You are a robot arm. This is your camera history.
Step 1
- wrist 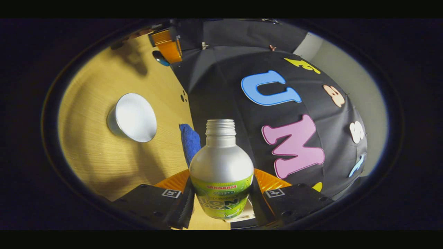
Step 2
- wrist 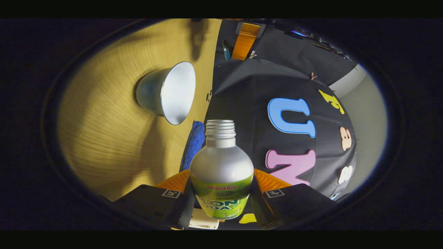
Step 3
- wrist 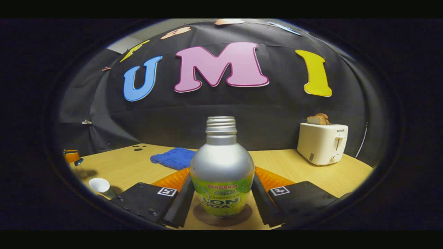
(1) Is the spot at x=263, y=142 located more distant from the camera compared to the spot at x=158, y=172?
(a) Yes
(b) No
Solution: (a) Yes
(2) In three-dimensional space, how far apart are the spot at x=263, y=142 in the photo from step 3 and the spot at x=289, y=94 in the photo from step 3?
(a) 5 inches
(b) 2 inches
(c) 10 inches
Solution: (c) 10 inches
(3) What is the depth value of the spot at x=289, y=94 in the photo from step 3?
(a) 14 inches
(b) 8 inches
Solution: (a) 14 inches
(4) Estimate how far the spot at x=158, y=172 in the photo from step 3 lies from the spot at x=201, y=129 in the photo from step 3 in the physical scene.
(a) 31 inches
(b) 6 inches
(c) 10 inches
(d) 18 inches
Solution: (c) 10 inches
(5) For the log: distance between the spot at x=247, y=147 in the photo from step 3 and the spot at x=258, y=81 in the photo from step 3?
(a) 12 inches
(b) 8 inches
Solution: (a) 12 inches
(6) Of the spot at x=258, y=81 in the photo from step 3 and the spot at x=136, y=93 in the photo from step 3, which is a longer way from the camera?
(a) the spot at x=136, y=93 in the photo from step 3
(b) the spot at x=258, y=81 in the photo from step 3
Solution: (a) the spot at x=136, y=93 in the photo from step 3
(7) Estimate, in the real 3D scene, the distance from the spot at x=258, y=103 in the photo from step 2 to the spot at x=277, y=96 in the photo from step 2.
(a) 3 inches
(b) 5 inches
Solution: (b) 5 inches
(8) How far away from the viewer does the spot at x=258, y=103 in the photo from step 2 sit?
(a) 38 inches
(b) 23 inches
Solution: (b) 23 inches
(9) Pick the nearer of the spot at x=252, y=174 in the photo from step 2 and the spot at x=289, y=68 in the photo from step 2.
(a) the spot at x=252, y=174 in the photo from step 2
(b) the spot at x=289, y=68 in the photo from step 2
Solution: (a) the spot at x=252, y=174 in the photo from step 2
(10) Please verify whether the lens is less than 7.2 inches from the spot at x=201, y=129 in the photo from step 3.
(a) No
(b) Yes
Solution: (a) No
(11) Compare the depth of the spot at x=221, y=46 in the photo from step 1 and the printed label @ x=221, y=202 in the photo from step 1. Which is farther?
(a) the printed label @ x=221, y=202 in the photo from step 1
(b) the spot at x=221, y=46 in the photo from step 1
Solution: (b) the spot at x=221, y=46 in the photo from step 1
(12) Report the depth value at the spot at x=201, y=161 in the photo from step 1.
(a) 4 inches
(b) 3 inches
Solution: (a) 4 inches
